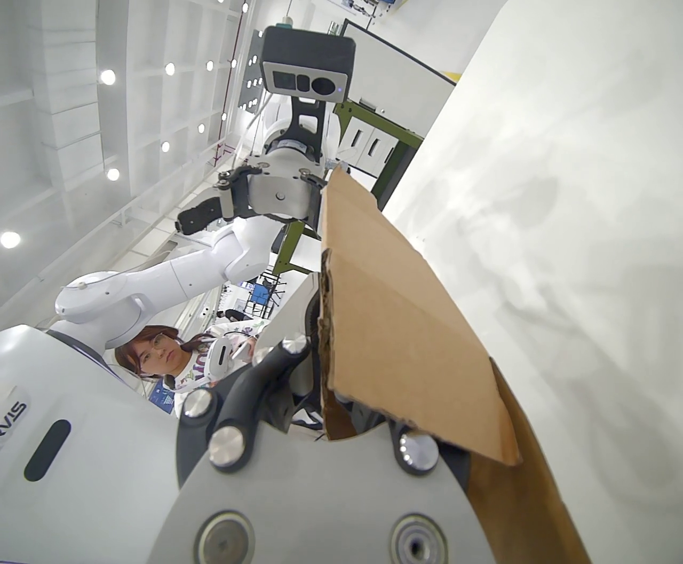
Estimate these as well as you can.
Operator: how far away is point <247, 192> from the camera in this shot
Reply in plain English.
Robot: 8.8 inches.
Operator: How far from the camera would you say point <256, 160> is? Reply in plain English.
Robot: I'd say 9.3 inches.
Operator: Which is the more distant of point <164, 89> and point <582, 410>? Reply in plain English.
Robot: That would be point <164, 89>.
Operator: Judging by depth only, is point <185, 361> nearer to the viewer than point <203, 57>?
Robot: Yes
Operator: Between point <164, 89> and point <256, 160>, what's the distance? Reply in plain English.
Robot: About 228.1 inches, straight-line.
Operator: How far does the camera sit from point <126, 197>? Reply in plain English.
Robot: Estimated at 172.9 inches.
